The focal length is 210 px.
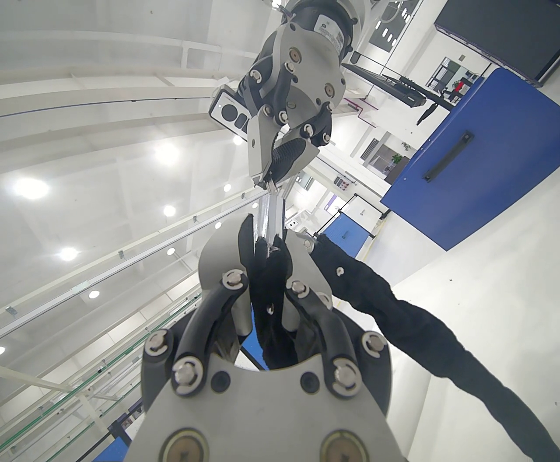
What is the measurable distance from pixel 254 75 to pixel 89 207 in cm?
431.4

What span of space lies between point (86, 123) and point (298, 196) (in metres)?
5.555

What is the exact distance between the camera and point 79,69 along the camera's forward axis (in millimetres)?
2249

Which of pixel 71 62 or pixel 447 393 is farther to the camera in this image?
pixel 71 62

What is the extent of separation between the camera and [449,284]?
0.424m

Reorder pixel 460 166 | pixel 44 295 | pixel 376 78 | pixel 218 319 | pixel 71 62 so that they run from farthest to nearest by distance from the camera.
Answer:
pixel 44 295, pixel 71 62, pixel 376 78, pixel 460 166, pixel 218 319

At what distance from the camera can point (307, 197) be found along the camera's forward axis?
6.846m

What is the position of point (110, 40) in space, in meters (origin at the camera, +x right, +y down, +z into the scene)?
(-1.890, -2.332, 2.251)

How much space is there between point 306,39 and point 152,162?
429.6cm

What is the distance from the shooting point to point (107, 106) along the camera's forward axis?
275.5cm

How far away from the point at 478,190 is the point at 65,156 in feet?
13.354

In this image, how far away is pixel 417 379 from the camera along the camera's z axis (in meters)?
0.293

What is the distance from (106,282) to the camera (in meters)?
4.187

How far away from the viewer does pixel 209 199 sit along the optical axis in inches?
212.82

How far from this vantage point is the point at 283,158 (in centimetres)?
15.6

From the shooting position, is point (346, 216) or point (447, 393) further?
point (346, 216)

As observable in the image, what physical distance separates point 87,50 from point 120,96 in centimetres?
56.9

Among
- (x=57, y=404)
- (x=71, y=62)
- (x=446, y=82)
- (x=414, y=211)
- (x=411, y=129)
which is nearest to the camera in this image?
(x=414, y=211)

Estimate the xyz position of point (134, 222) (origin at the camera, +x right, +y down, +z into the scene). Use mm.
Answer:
(-2692, -242, 4131)

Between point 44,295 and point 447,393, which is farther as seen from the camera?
point 44,295

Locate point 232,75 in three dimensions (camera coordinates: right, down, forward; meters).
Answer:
(-0.691, -3.104, 3.953)

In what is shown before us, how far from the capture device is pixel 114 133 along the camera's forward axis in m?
3.023

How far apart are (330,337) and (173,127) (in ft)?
14.876
